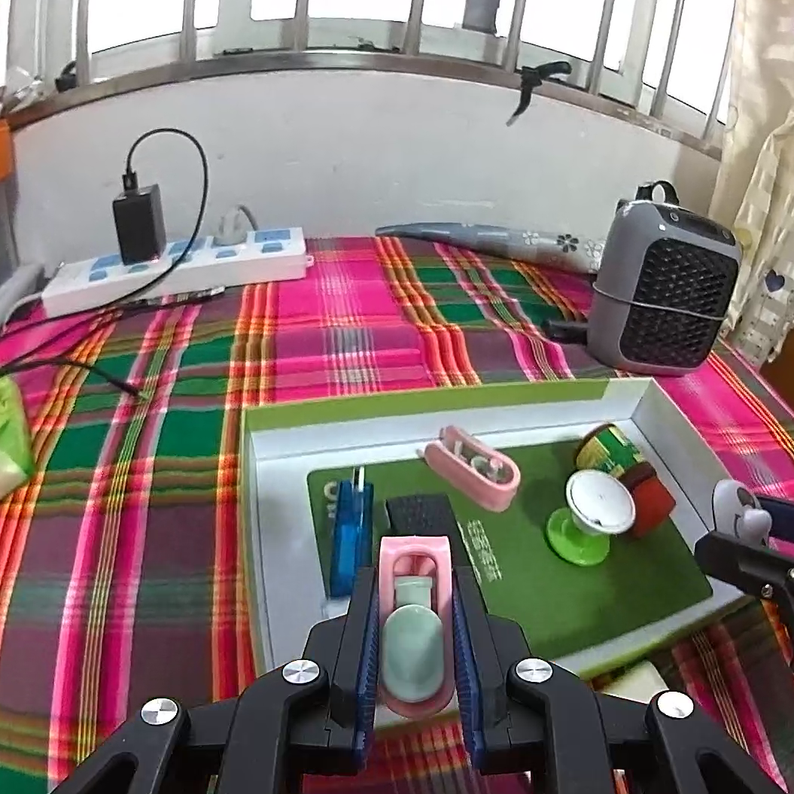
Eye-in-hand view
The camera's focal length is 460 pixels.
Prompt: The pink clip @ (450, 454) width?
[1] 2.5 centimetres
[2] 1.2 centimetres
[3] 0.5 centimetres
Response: [1] 2.5 centimetres

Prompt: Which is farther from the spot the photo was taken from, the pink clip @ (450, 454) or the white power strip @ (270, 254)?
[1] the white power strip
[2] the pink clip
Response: [1] the white power strip

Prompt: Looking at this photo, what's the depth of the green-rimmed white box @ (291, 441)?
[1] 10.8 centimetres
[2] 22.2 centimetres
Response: [2] 22.2 centimetres

